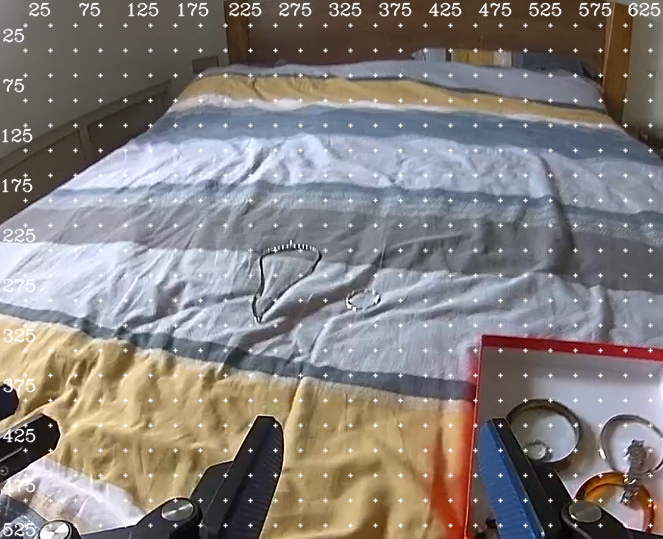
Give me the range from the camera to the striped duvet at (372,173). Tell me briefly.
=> Maybe 854 millimetres.
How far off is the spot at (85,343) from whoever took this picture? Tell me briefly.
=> Approximately 479 millimetres.
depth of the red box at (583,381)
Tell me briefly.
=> The camera is 368 millimetres from the red box at (583,381).
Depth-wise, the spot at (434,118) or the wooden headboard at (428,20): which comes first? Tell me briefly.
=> Closer: the spot at (434,118)
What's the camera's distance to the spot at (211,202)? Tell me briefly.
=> Close to 798 millimetres.
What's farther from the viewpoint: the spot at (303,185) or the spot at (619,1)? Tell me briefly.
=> The spot at (619,1) is further.
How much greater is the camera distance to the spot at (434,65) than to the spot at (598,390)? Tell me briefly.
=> 1200 millimetres behind.
